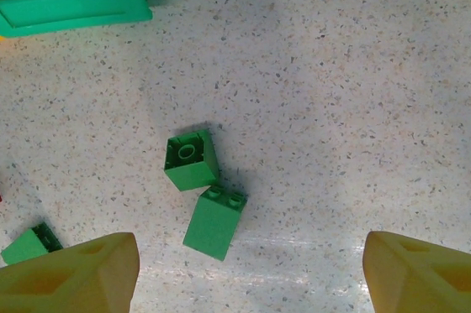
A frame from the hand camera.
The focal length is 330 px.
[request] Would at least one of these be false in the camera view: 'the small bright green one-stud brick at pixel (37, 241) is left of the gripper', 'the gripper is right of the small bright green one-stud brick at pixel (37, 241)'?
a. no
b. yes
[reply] a.
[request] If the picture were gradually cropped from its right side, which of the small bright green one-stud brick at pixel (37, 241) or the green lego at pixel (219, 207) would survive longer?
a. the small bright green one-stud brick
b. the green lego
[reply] a.
